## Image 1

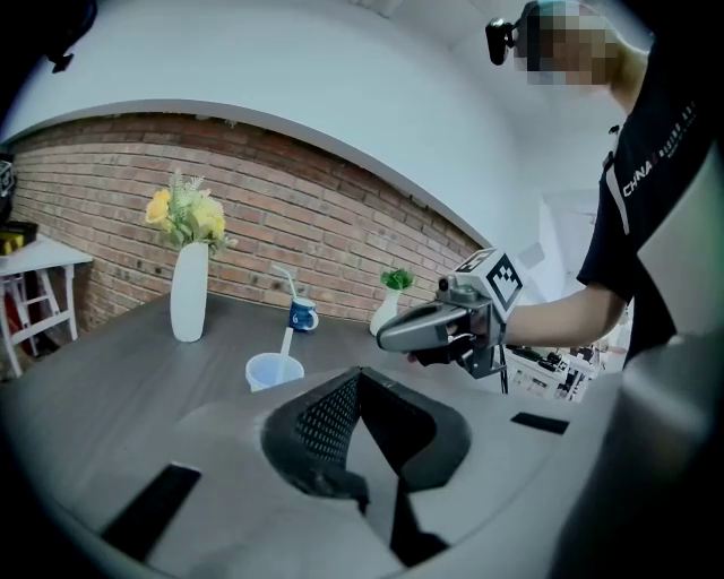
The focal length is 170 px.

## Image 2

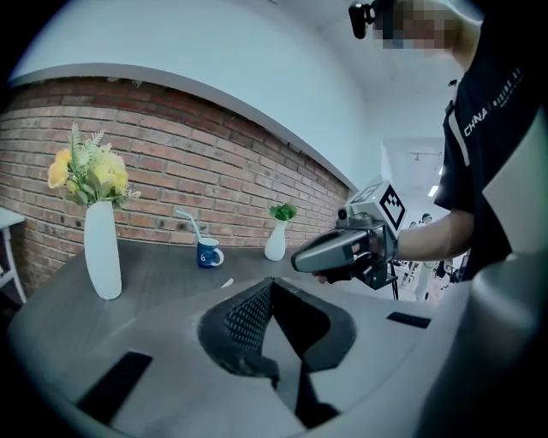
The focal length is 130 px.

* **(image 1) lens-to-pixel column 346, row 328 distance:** 675 millimeters
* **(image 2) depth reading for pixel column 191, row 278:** 331 millimeters
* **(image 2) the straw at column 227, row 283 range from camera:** 355 millimeters
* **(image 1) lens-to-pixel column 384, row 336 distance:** 186 millimeters
